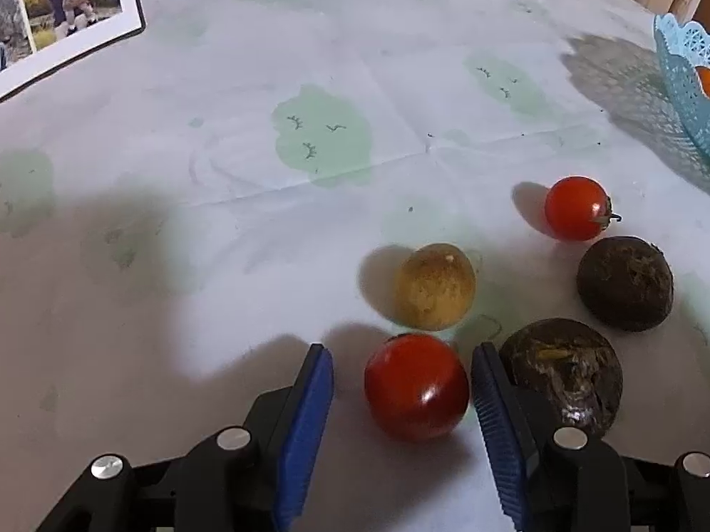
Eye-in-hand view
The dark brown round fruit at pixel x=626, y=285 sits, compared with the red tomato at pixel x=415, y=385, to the right in the photo.
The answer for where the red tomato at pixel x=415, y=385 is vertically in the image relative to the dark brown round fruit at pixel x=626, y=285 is down.
